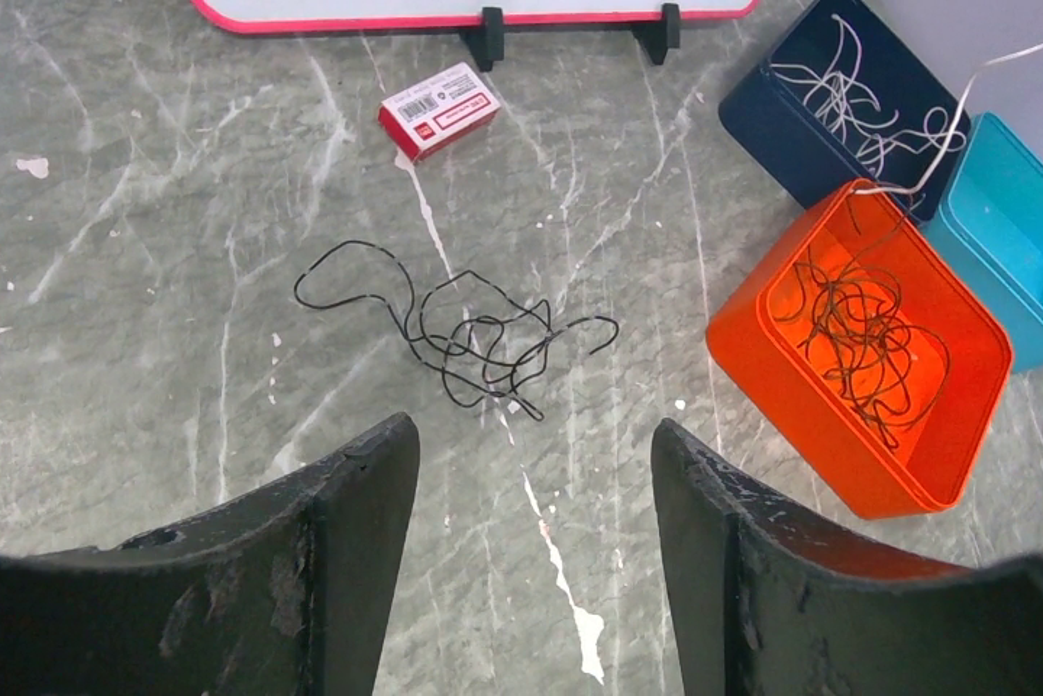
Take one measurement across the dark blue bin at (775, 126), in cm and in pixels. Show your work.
Actual size ≈ 17.6 cm
Opposite edges: (775, 47), (912, 184)
Size in pixels = √((912 - 775)² + (184 - 47)²) = 194 px
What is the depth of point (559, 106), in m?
0.441
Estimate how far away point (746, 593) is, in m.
0.076
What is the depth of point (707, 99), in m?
0.511
